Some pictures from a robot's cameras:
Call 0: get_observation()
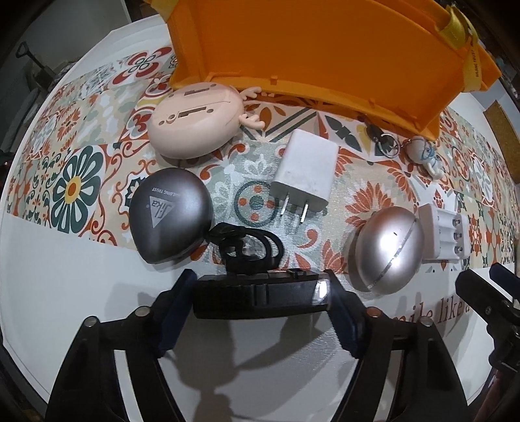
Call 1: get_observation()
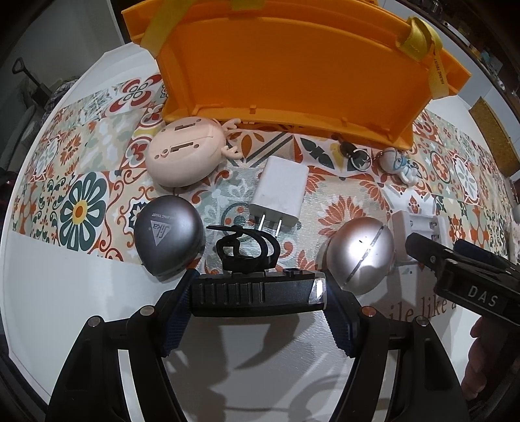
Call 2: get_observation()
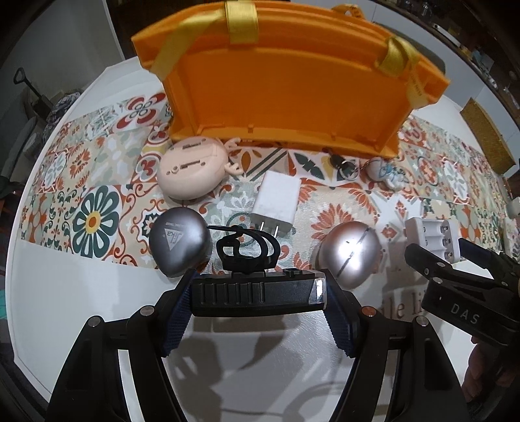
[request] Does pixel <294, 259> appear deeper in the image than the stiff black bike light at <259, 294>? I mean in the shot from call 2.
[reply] Yes.
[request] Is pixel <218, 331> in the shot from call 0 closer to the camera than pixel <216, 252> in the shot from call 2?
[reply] Yes.
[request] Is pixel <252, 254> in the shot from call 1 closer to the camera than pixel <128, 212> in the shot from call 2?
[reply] Yes.
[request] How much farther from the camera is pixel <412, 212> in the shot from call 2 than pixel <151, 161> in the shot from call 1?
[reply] 56 millimeters.
